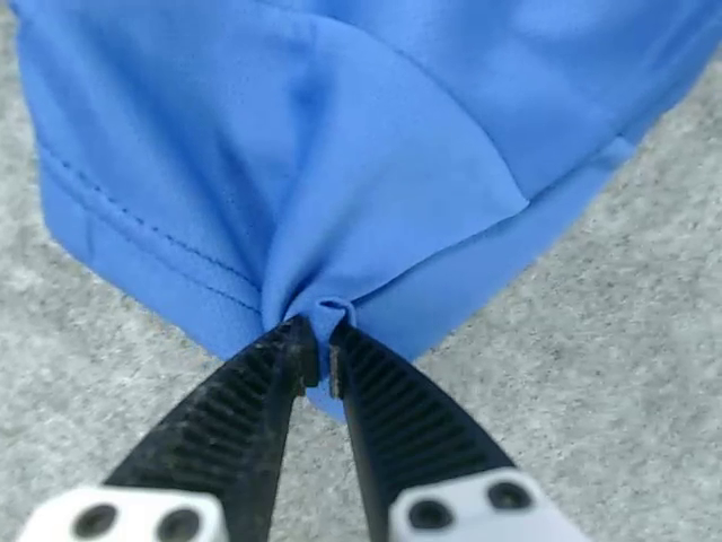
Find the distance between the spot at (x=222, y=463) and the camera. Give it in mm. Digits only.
86

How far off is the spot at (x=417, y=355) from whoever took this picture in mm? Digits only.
149

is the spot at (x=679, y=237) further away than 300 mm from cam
no

